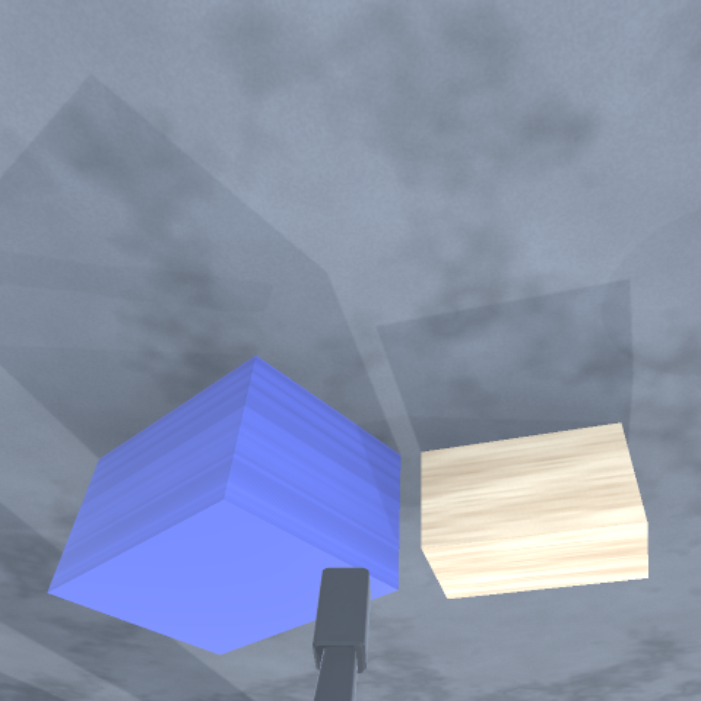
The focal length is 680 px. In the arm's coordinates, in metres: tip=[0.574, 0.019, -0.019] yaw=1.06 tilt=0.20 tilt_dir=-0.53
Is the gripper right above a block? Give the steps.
Block: pixel (533, 513)
Spot straight below the gripper: (577, 324)
Error right in the image: about -0.008 m
Error up in the image: about -0.046 m
Image right, in the arm's axes = (cos(yaw), sin(yaw)) = (cos(1.06), sin(1.06)) = (0.489, 0.872)
Image up, in the arm's axes = (-sin(yaw), cos(yaw)) = (-0.872, 0.489)
Move = error right * image right + error up * image up = -0.008 * (0.489, 0.872) + (-0.046) * (-0.872, 0.489) = (0.036, -0.029) m
Goal = tip + move = (0.574, 0.019) + (0.036, -0.029) = (0.610, -0.010) m
Length of the move = sqrt(0.036^2 + (-0.029)^2) = 0.046 m
Lined up (within 0.02 m)? 0.046 >= 0.02, so no
